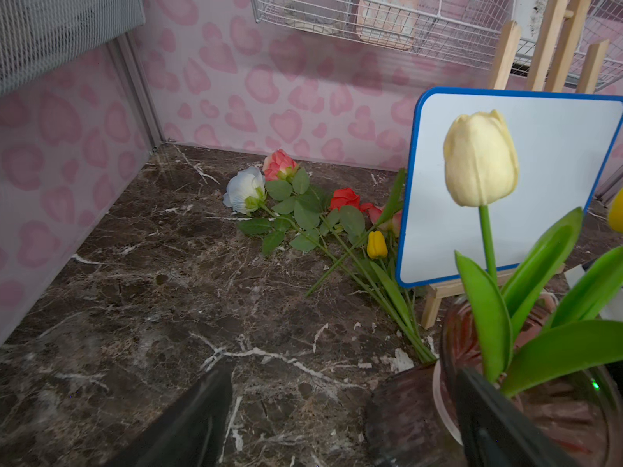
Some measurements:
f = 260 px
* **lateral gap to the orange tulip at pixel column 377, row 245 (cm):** 6 right
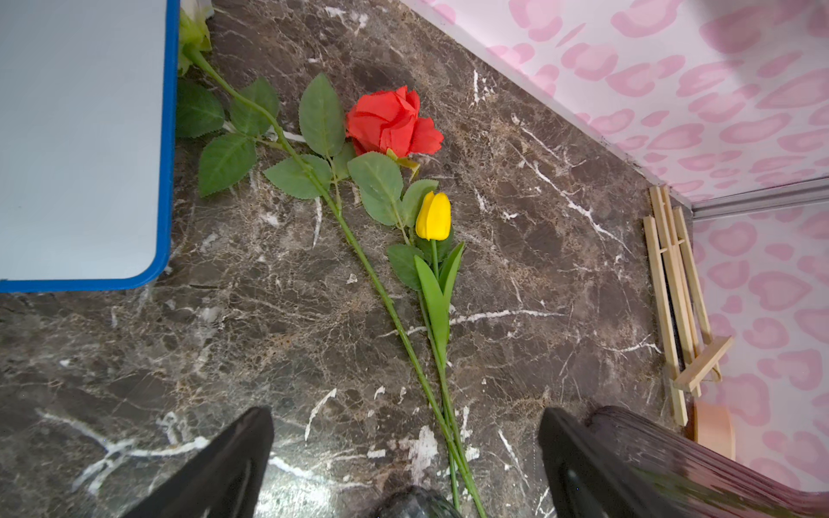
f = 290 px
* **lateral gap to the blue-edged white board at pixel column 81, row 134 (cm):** 18 left
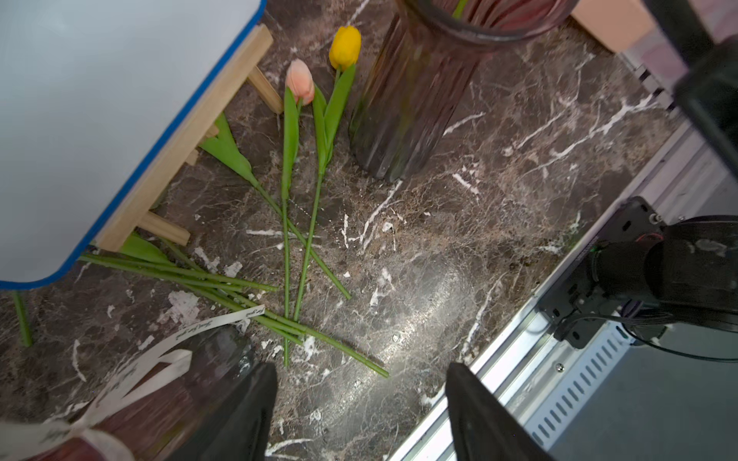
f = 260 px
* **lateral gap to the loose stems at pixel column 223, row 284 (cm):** 16 left
